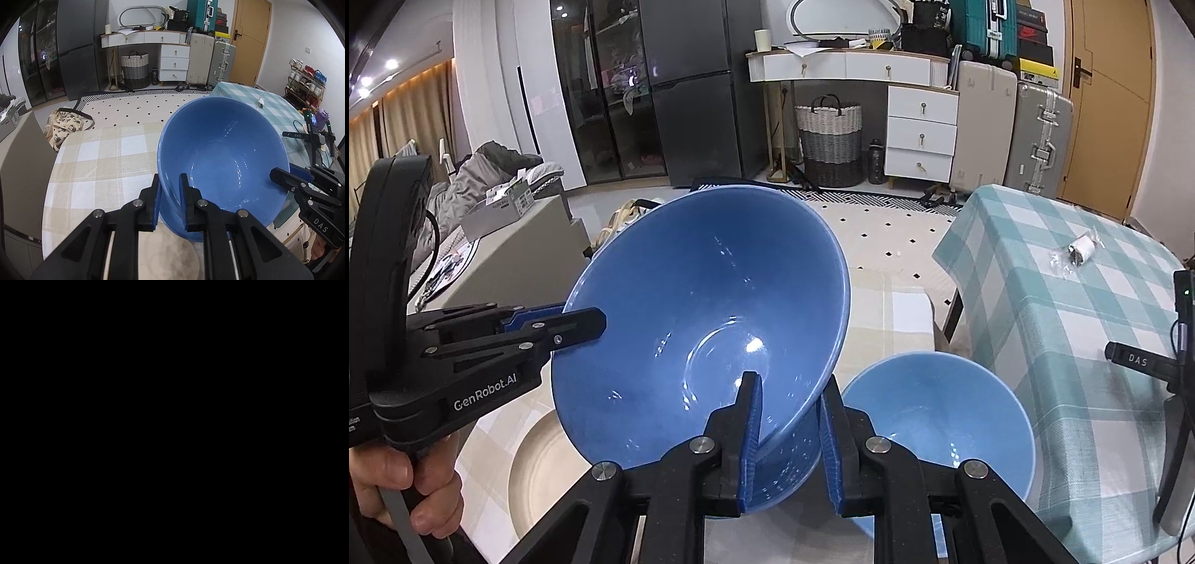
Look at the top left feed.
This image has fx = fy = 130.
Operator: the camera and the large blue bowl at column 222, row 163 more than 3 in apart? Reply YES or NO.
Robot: YES.
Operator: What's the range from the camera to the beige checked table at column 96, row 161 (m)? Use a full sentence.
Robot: From the lens, the beige checked table at column 96, row 161 is about 0.330 m away.
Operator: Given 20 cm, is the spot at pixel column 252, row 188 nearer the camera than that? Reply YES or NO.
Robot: YES.
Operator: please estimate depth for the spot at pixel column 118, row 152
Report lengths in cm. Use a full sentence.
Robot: Along the camera's viewing axis, the spot at pixel column 118, row 152 is 36.2 cm out.
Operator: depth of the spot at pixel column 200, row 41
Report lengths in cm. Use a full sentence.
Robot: The spot at pixel column 200, row 41 sits 117.2 cm from the camera.
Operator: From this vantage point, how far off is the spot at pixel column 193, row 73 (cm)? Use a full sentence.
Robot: Measured from the camera, the spot at pixel column 193, row 73 is 147.9 cm away.
